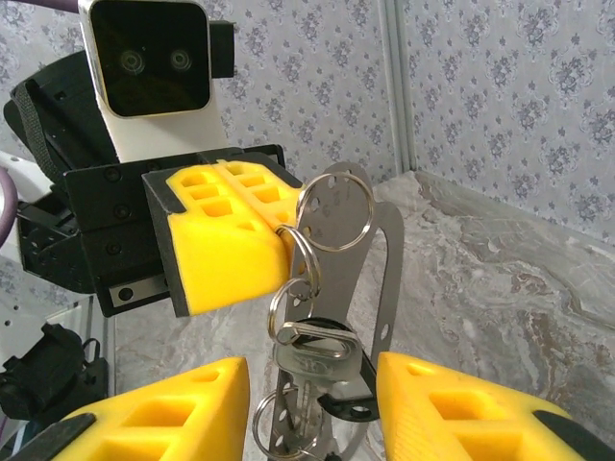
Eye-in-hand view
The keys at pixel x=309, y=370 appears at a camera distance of 0.116 m.
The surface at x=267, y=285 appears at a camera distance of 0.111 m.
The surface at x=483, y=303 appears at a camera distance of 0.511 m.
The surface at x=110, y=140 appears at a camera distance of 0.210 m.
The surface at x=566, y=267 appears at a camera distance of 0.532 m.
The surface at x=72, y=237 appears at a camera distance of 0.243 m.
